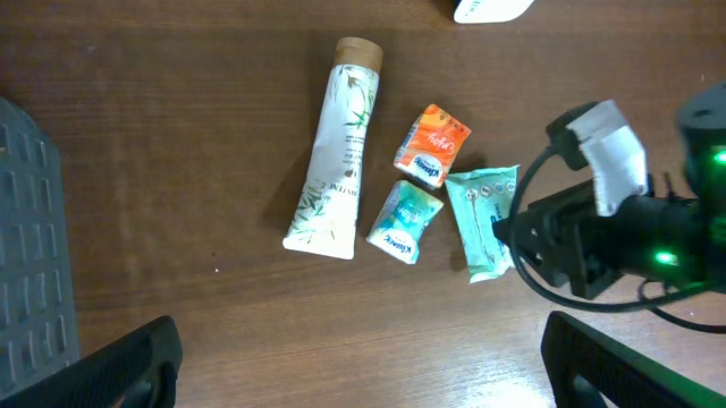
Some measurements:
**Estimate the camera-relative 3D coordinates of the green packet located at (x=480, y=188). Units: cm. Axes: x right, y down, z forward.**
12.2, -1.7, 38.6

